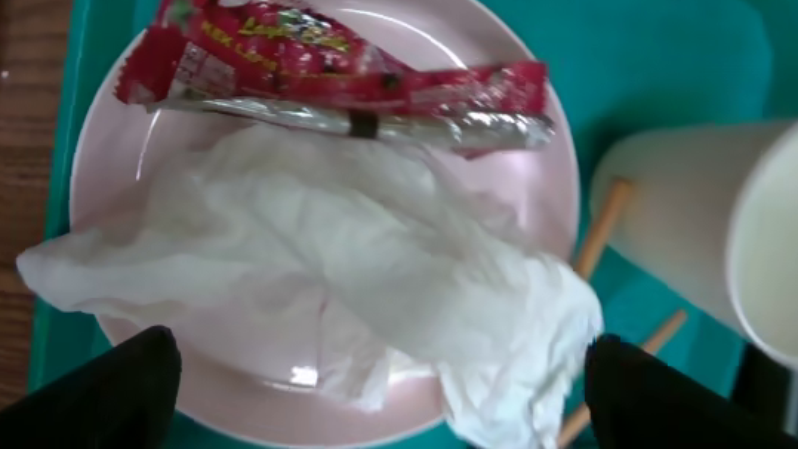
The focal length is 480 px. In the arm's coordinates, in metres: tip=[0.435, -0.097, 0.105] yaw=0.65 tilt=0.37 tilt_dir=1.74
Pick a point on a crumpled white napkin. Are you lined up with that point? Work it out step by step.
Crumpled white napkin: at (353, 264)
Where the gripper would land: (350, 271)
Gap right in the image ≈ 0.000 m
Gap up in the image ≈ 0.002 m
Image right, in the arm's axes = (cos(yaw), sin(yaw)) = (cos(0.65), sin(0.65)) = (0.796, 0.605)
Image up, in the arm's axes = (-sin(yaw), cos(yaw)) = (-0.605, 0.796)
Move = gap right × image right + gap up × image up = 0.000 × (0.796, 0.605) + 0.002 × (-0.605, 0.796) = (-0.001, 0.002) m
Goal = tip + move = (0.435, -0.097) + (-0.001, 0.002) = (0.434, -0.095) m
Length of the move = √((-0.001)² + 0.002²) = 0.002 m
Lined up (within 0.02 m)? 0.002 < 0.02, so yes
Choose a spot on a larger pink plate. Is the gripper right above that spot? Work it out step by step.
Larger pink plate: at (514, 185)
Where the gripper would land: (350, 271)
Gap right in the image ≈ 0.076 m
Gap up in the image ≈ 0.019 m
Image right, in the arm's axes = (cos(yaw), sin(yaw)) = (cos(0.65), sin(0.65)) = (0.796, 0.605)
Image up, in the arm's axes = (-sin(yaw), cos(yaw)) = (-0.605, 0.796)
Move = gap right × image right + gap up × image up = 0.076 × (0.796, 0.605) + 0.019 × (-0.605, 0.796) = (0.049, 0.061) m
Goal = tip + move = (0.435, -0.097) + (0.049, 0.061) = (0.484, -0.036) m
Length of the move = √(0.049² + 0.061²) = 0.078 m
Lined up (within 0.02 m)? 0.078 ≥ 0.02, so no
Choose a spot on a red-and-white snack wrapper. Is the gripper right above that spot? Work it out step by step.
Red-and-white snack wrapper: at (324, 64)
Where the gripper would land: (350, 271)
Gap right in the image ≈ -0.007 m
Gap up in the image ≈ 0.064 m
Image right, in the arm's axes = (cos(yaw), sin(yaw)) = (cos(0.65), sin(0.65)) = (0.796, 0.605)
Image up, in the arm's axes = (-sin(yaw), cos(yaw)) = (-0.605, 0.796)
Move = gap right × image right + gap up × image up = -0.007 × (0.796, 0.605) + 0.064 × (-0.605, 0.796) = (-0.044, 0.047) m
Goal = tip + move = (0.435, -0.097) + (-0.044, 0.047) = (0.391, -0.050) m
Length of the move = √((-0.044)² + 0.047²) = 0.064 m
Lined up (within 0.02 m)? 0.064 ≥ 0.02, so no
